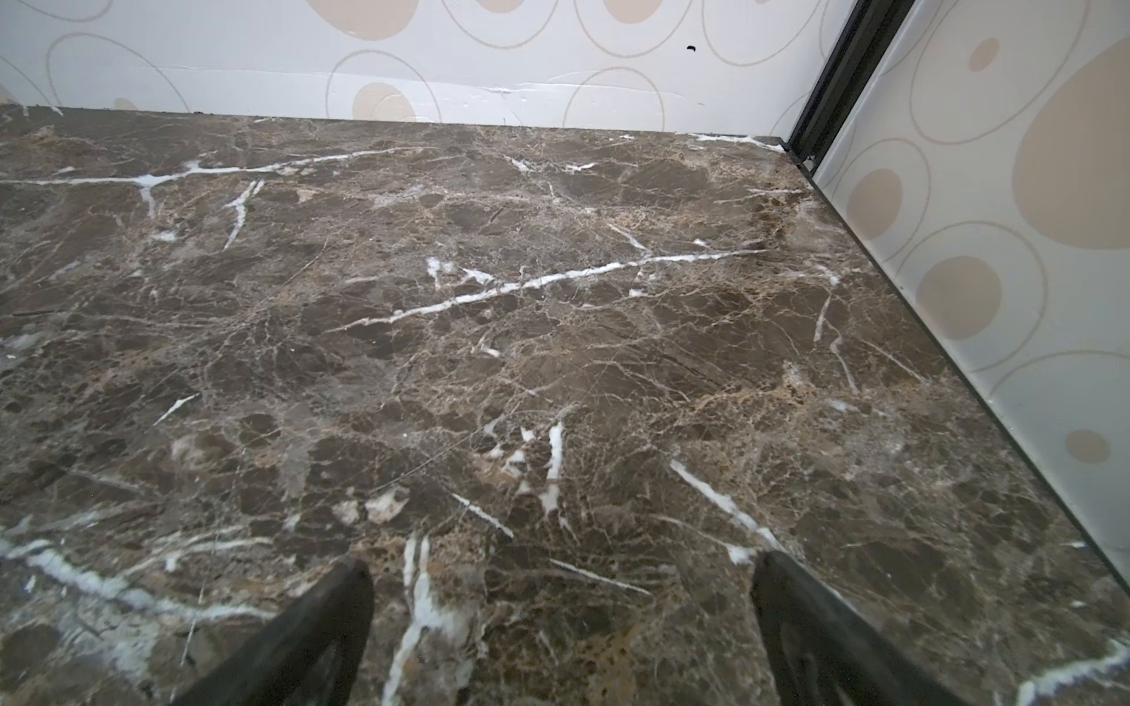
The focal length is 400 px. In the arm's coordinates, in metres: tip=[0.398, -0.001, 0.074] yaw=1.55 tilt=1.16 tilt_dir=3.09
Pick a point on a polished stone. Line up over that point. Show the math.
Polished stone: pixel (547, 369)
Going straight down, the gripper lands at: (550, 618)
Gap right in the picture ≈ -0.003 m
Gap up in the picture ≈ 0.103 m
Picture right, in the arm's axes = (cos(yaw), sin(yaw)) = (cos(1.55), sin(1.55)) = (0.021, 1.000)
Picture up, in the arm's axes = (-sin(yaw), cos(yaw)) = (-1.000, 0.021)
Move = gap right * picture right + gap up * picture up = -0.003 * (0.021, 1.000) + 0.103 * (-1.000, 0.021) = (-0.103, -0.001) m
New position = tip + move = (0.398, -0.001) + (-0.103, -0.001) = (0.295, -0.002) m
Distance to move = sqrt((-0.103)^2 + (-0.001)^2) = 0.103 m
Lined up before moving (within 0.02 m)? 0.103 >= 0.02, so no
